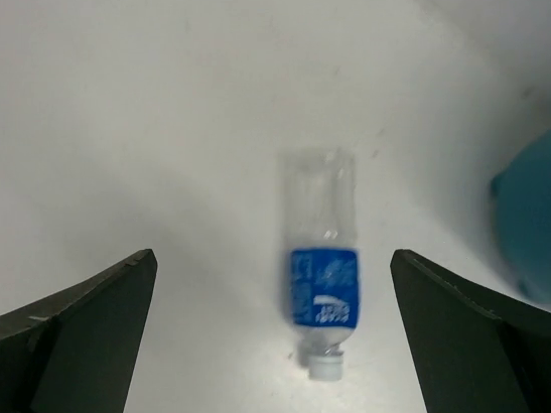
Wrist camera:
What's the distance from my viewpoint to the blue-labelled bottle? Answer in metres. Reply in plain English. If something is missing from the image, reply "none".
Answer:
From the lens, the blue-labelled bottle is about 0.347 meters away.
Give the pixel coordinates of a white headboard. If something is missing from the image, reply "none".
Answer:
none
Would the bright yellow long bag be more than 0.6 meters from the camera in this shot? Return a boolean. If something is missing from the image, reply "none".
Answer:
none
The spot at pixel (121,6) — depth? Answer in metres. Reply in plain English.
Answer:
Relative to the camera, the spot at pixel (121,6) sits at a depth of 0.444 meters.
